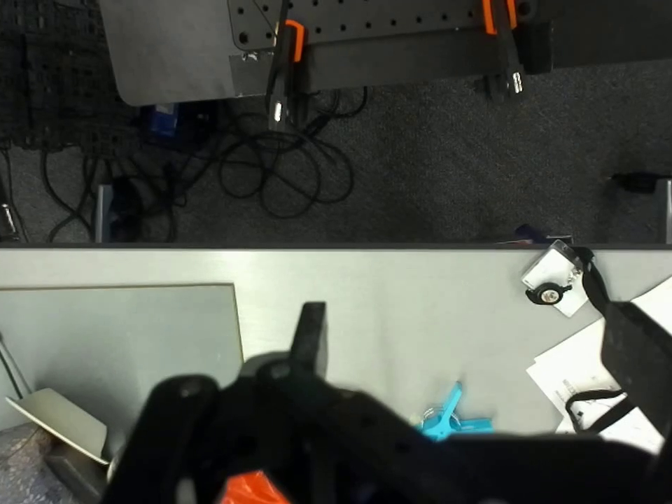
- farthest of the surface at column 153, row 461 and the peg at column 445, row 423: peg at column 445, row 423
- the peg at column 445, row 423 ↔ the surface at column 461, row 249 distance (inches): 9.5
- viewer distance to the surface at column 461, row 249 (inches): 25.0
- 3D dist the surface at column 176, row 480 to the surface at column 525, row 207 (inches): 53.1
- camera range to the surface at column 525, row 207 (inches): 52.0
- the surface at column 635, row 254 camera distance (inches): 23.4
